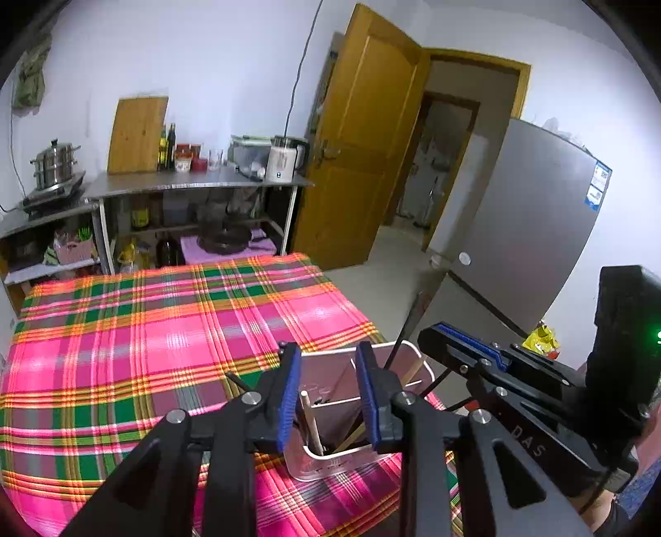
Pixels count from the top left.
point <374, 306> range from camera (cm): 179.4
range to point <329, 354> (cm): 24.5
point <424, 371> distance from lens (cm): 25.6
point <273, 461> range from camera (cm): 25.0
